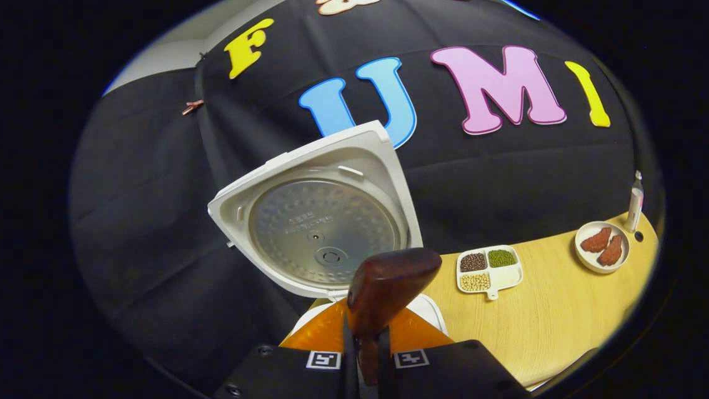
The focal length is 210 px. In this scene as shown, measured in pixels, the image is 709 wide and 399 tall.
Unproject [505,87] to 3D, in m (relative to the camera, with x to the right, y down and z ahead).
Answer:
(0.395, -0.352, 0.336)

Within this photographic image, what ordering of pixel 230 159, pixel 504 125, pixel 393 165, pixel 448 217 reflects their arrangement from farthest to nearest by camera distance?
pixel 230 159 → pixel 448 217 → pixel 504 125 → pixel 393 165

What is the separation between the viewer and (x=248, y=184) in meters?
0.185

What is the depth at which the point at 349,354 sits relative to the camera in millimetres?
62

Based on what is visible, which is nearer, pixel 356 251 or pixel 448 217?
pixel 356 251

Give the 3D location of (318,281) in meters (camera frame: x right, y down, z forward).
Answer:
(-0.053, 0.134, 0.265)

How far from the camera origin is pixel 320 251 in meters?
0.231

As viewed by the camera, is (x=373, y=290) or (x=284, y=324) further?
(x=284, y=324)

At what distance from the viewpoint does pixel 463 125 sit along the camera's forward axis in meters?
0.426

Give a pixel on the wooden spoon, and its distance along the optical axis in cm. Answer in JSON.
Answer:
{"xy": [380, 288], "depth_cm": 7.1}

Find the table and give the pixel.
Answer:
(556, 316)

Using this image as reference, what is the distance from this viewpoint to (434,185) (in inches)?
20.18

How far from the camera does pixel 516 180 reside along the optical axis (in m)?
0.420

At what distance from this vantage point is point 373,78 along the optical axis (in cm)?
44.5

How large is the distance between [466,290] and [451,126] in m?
0.445

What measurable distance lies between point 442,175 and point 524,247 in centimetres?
32.3

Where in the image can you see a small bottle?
(635,201)

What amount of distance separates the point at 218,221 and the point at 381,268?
0.729ft

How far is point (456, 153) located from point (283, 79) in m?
0.573

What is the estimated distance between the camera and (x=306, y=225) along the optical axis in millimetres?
213
